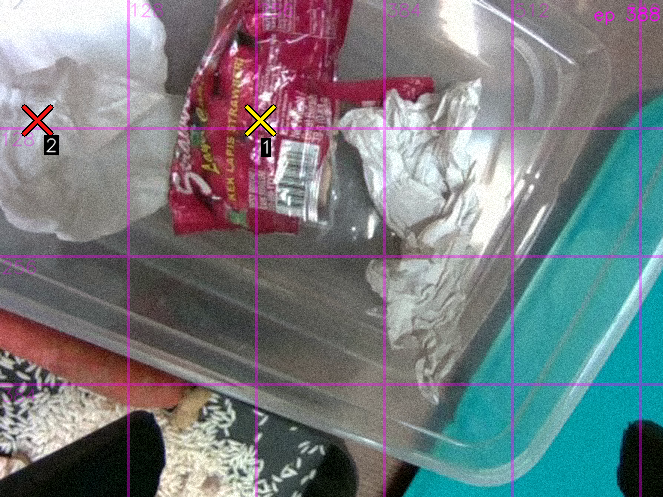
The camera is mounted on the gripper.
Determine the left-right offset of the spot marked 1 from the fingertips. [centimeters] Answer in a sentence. Taken left-right from the claw, the spot marked 1 is located 5.5 centimeters to the left.
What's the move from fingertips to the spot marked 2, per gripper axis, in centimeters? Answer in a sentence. Expressed in the hand's own frame, the displacement to the spot marked 2 is 11.3 centimeters to the left, 4.7 centimeters up and 8.6 centimeters forward.
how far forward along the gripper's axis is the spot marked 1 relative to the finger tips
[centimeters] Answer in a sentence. In the pointing direction, the distance still to close between the jaws and the spot marked 1 is 13.6 centimeters.
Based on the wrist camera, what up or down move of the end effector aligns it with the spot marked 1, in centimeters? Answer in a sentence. In the eye-in-hand camera, the up/down gap between the gripper's aim and the spot marked 1 is 3.9 centimeters up.
